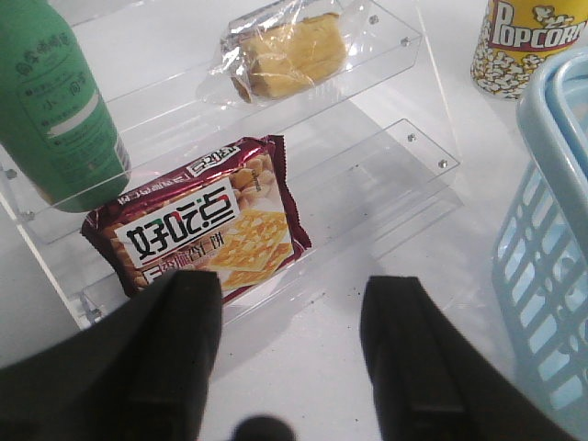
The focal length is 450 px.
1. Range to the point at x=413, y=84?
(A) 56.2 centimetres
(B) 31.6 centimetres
(A)
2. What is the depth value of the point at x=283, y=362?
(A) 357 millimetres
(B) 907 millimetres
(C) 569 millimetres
(A)
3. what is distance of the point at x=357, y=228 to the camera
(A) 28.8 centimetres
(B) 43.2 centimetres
(B)
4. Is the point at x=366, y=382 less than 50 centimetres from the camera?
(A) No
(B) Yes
(B)
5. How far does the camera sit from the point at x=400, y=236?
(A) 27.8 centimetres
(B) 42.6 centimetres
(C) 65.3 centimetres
(B)
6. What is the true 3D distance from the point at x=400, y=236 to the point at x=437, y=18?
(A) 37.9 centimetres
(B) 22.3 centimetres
(A)
